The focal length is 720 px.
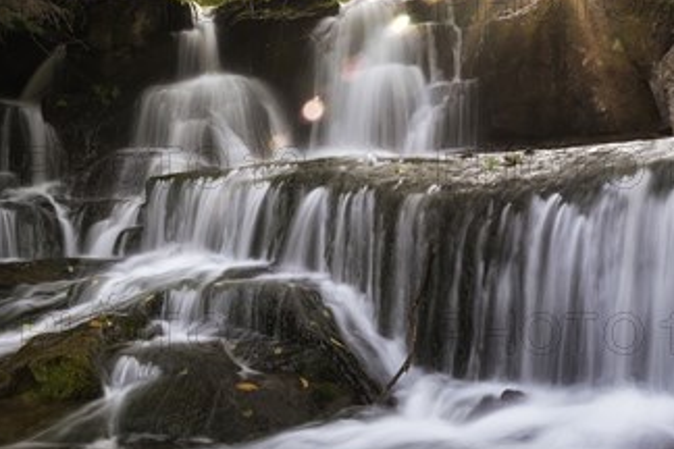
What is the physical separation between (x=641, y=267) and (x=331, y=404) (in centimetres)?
259

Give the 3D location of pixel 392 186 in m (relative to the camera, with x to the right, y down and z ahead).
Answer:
(0.54, -0.40, 7.58)

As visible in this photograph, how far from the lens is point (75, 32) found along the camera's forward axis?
14.5 meters

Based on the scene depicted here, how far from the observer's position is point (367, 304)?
23.4ft

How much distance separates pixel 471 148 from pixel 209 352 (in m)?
7.33

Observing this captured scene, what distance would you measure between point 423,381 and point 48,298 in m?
4.23

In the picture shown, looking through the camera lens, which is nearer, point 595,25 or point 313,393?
point 313,393

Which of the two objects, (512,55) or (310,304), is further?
(512,55)

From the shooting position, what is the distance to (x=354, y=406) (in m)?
5.55

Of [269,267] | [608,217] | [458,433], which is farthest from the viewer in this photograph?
[269,267]

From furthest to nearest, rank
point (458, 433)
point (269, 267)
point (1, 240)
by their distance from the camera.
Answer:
point (1, 240)
point (269, 267)
point (458, 433)

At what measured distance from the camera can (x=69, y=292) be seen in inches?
304

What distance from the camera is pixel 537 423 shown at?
526 centimetres

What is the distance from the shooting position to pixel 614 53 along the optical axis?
10.6m

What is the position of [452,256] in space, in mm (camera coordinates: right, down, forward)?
(1008, 291, 6684)

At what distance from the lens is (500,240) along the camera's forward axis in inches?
256

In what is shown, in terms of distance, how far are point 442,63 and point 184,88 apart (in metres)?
5.15

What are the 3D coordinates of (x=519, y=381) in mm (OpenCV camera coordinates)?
(1426, 1260, 6043)

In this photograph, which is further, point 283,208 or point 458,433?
point 283,208

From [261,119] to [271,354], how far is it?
9.24 meters

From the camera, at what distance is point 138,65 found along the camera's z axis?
14.8 m

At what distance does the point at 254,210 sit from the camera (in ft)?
29.4

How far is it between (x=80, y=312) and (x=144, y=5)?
9610 mm
